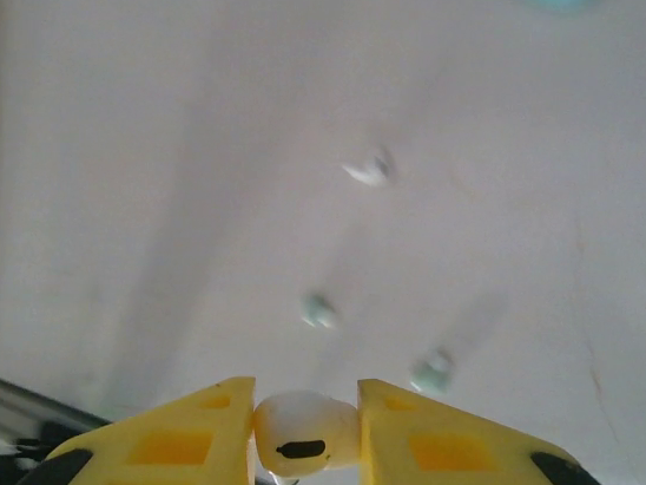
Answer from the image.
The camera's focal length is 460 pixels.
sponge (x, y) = Not found.
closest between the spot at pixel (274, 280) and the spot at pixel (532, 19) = spot at pixel (532, 19)
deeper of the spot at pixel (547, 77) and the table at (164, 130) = table at (164, 130)
